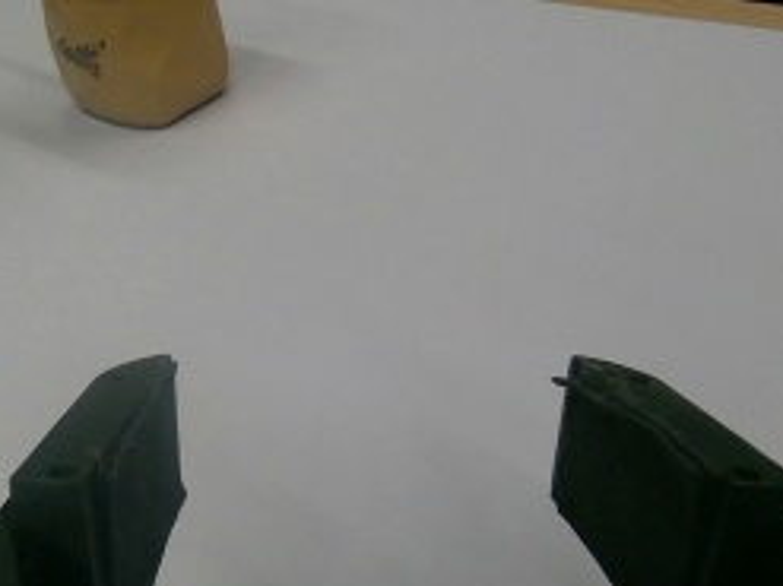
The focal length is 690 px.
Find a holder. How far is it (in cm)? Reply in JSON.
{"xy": [134, 58], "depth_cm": 29.3}
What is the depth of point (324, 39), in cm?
36.8
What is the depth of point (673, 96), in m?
0.288
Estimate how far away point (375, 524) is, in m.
0.163
